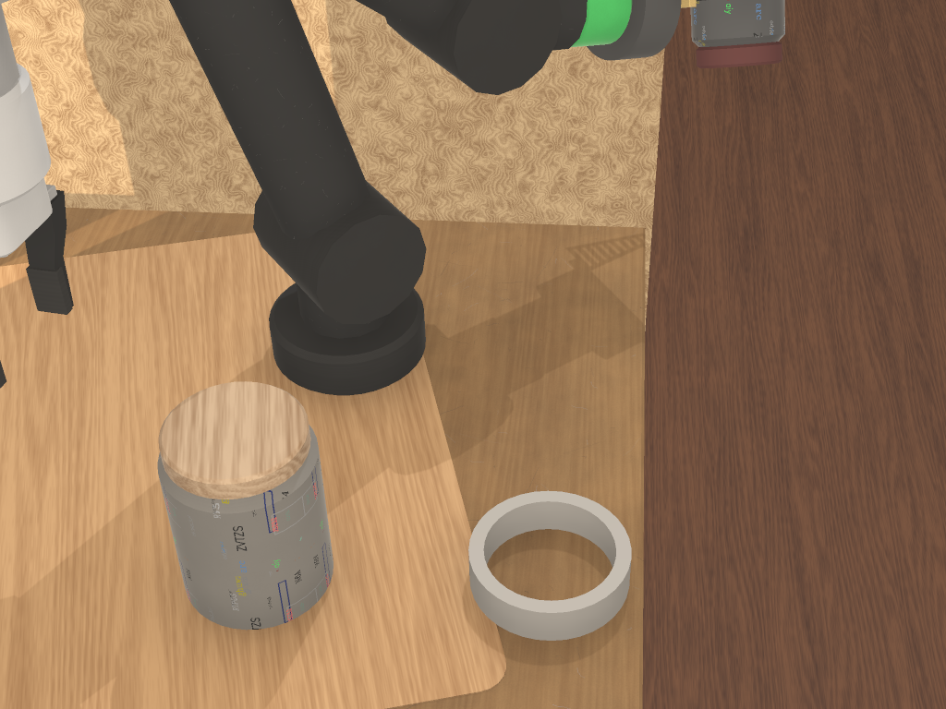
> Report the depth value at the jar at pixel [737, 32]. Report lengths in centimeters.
About 99.8cm
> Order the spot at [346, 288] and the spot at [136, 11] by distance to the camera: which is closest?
The spot at [346, 288]
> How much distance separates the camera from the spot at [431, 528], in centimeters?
About 86.8cm
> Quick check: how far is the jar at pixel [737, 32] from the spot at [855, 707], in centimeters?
About 87.1cm
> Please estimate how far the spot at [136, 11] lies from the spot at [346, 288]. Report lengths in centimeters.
About 40.2cm
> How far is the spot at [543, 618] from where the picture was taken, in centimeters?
About 78.9cm
